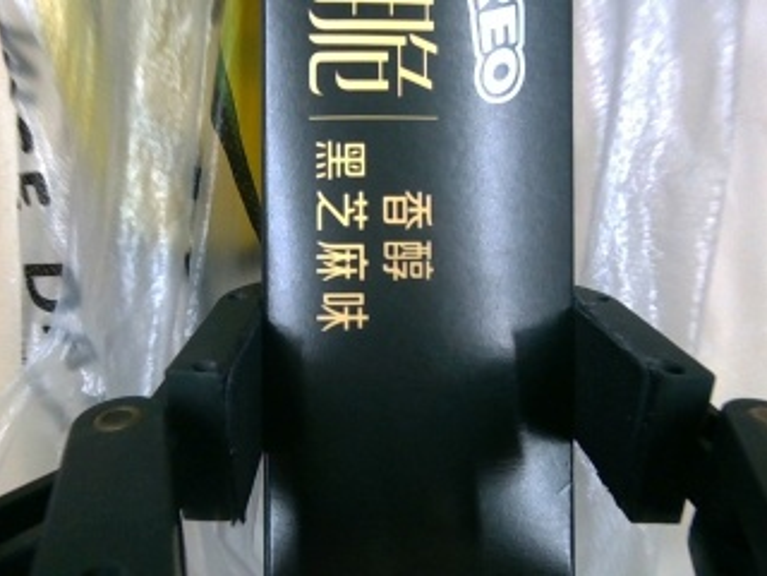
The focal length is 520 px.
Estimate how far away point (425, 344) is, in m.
0.09
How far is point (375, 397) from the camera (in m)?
0.09
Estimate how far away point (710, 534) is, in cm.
6.8
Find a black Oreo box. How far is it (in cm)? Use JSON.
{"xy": [415, 130], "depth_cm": 8.6}
